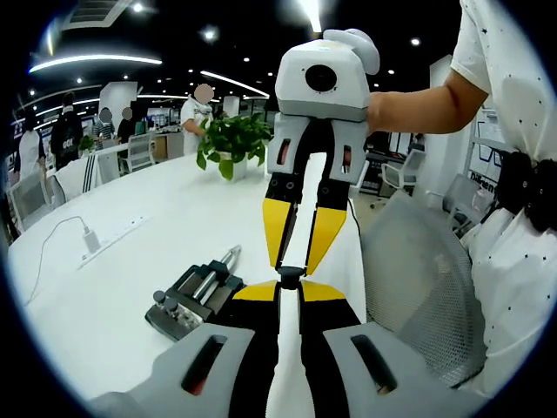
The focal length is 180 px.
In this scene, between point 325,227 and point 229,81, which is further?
point 229,81

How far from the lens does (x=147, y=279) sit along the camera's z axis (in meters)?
0.25

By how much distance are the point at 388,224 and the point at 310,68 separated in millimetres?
368

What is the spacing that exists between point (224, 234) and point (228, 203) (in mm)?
178

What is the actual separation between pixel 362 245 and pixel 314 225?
37.2 cm

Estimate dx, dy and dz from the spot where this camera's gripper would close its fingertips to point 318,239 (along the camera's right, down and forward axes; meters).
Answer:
(0.018, -0.036, 0.001)

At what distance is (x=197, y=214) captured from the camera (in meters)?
0.49

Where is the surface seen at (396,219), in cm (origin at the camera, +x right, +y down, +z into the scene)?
(24.1, 3.4, 34.7)

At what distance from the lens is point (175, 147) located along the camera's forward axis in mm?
4301

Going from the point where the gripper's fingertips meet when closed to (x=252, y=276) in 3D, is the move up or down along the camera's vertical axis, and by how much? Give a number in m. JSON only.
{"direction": "down", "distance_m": 0.074}

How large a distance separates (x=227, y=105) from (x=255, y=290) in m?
6.64

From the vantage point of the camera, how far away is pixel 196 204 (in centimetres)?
54.6

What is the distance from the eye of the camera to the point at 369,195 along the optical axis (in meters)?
2.82

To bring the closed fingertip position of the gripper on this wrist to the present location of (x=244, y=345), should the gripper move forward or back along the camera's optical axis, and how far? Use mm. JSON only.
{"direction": "back", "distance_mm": 67}

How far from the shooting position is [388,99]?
0.19m

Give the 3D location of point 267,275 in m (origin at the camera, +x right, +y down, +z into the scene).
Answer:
(-0.033, 0.133, 0.319)

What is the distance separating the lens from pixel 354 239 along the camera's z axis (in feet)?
1.48

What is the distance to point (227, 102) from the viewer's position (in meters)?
5.40

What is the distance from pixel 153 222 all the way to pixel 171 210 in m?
0.08

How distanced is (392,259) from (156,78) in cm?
691.5

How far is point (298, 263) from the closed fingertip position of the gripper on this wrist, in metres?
0.25

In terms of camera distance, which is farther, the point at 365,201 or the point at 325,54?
the point at 365,201

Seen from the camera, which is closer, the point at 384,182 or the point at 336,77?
the point at 336,77

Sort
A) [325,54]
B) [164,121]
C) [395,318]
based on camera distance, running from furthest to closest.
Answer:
1. [164,121]
2. [395,318]
3. [325,54]

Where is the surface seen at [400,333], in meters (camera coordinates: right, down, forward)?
(0.168, 0.189, 0.178)

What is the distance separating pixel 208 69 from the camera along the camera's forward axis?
4108 mm

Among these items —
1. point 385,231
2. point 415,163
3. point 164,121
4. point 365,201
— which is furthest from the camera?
point 164,121
